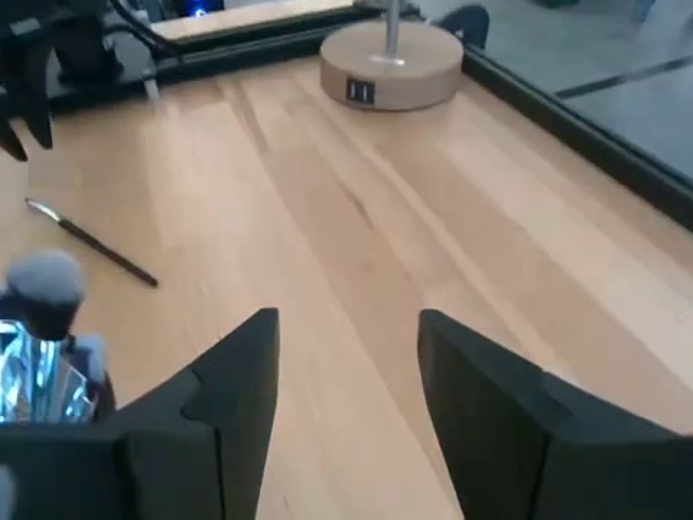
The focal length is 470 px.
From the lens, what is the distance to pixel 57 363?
13.9 centimetres

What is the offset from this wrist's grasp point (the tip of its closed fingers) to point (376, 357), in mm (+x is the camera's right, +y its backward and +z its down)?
(15, -151, 35)

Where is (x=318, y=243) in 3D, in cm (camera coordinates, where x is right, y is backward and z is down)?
(-2.0, -32.1, -1.1)

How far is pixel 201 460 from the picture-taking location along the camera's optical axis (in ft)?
0.17

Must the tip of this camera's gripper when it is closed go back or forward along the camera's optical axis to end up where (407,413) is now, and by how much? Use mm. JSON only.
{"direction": "forward", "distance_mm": 128}

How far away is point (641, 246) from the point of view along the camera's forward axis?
0.33m

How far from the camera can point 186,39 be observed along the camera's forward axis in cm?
48.9

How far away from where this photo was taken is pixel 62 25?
1.287 feet

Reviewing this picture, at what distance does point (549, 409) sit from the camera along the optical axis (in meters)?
0.07

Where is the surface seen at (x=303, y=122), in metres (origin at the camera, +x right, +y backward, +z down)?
(-0.040, -0.429, -0.128)

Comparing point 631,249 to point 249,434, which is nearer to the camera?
point 249,434

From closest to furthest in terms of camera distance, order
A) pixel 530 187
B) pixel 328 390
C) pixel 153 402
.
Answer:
pixel 153 402 → pixel 328 390 → pixel 530 187

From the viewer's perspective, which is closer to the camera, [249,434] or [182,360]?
[249,434]

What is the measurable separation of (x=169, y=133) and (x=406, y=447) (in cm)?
34.1

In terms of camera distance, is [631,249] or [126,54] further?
[126,54]

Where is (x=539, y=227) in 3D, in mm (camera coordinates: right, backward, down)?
(133, -335, -22)

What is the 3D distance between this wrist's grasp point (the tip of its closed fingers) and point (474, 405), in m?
0.04

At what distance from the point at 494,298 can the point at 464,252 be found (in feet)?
0.13

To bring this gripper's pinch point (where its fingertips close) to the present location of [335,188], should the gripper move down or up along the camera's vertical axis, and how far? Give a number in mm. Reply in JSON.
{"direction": "up", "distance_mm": 75}

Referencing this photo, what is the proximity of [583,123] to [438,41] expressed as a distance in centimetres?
16.1

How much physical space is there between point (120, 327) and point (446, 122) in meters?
0.32

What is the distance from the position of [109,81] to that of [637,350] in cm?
47.9

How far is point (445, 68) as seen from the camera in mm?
428

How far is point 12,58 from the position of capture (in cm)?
27.5

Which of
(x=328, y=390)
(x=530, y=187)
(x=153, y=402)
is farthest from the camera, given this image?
(x=530, y=187)

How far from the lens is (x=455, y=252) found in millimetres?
317

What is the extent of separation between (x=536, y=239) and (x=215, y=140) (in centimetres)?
27.5
